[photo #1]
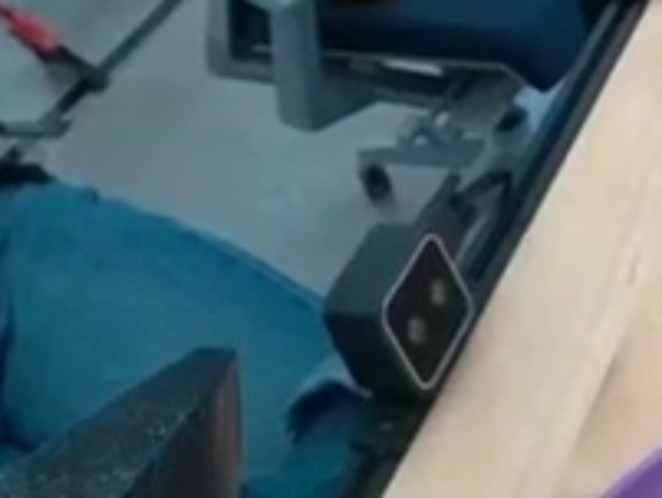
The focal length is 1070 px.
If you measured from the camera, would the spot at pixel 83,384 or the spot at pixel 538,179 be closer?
The spot at pixel 538,179

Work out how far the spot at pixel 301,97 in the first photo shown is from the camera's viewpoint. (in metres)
Approximately 1.213 meters

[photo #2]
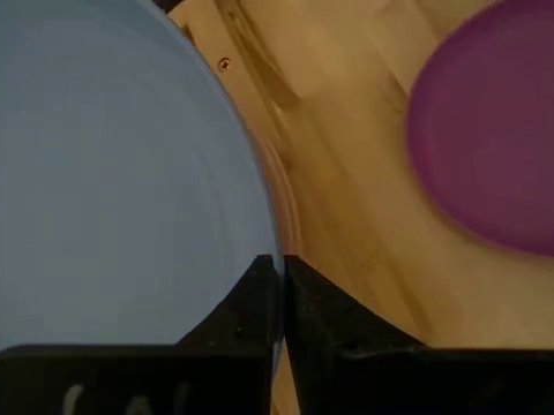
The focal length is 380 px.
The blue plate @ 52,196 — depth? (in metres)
Approximately 0.137 meters

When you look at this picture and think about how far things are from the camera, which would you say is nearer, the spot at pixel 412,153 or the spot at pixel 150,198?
The spot at pixel 150,198

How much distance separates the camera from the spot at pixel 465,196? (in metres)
Approximately 0.292 meters

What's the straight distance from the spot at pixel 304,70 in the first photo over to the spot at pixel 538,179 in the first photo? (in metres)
Approximately 0.759 meters

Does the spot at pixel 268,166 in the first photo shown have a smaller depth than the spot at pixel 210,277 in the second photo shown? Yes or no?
No

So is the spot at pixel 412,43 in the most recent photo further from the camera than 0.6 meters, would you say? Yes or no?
No

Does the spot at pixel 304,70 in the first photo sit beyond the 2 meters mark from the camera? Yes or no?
No

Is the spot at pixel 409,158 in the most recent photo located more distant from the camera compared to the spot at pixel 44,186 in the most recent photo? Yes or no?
Yes

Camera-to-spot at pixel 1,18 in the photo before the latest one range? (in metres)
Approximately 2.730 meters

